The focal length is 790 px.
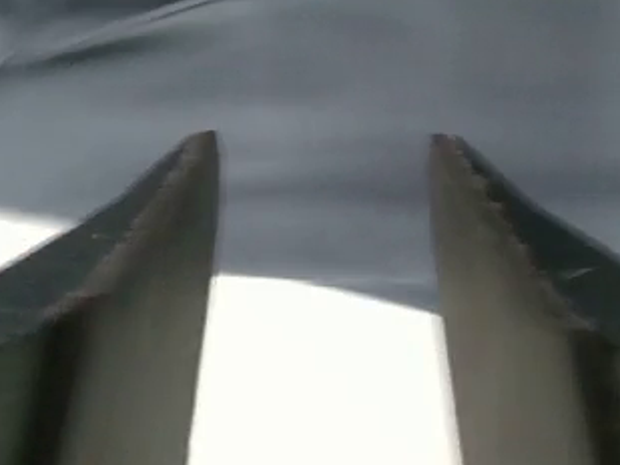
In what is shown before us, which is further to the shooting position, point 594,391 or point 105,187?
point 105,187

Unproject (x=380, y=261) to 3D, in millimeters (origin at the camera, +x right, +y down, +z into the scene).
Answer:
(23, 9, 261)

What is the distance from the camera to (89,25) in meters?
0.285

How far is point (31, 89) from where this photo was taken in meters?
0.308

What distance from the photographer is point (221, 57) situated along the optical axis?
0.265m

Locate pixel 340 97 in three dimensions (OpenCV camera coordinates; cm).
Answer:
(1.0, -4.4, 25.2)

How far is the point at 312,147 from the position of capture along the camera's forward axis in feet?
0.856

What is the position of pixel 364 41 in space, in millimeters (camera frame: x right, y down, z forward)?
(17, -60, 242)

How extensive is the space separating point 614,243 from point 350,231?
0.083m

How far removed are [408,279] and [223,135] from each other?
0.265 ft

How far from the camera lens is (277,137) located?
26.5 centimetres

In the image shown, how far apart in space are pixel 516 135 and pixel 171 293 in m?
0.152

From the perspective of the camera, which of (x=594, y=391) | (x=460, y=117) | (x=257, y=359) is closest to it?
(x=594, y=391)

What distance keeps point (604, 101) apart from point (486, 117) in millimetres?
34

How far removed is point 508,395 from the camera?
90 mm

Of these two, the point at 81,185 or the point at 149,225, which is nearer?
the point at 149,225

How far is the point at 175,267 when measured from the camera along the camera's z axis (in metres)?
0.109

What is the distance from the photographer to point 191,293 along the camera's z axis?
0.393ft

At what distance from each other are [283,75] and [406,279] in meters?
0.078

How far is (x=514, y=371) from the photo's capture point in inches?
3.46

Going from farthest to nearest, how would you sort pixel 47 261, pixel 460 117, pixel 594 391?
pixel 460 117 → pixel 47 261 → pixel 594 391

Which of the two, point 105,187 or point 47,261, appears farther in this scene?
point 105,187

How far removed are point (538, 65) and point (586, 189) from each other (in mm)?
39
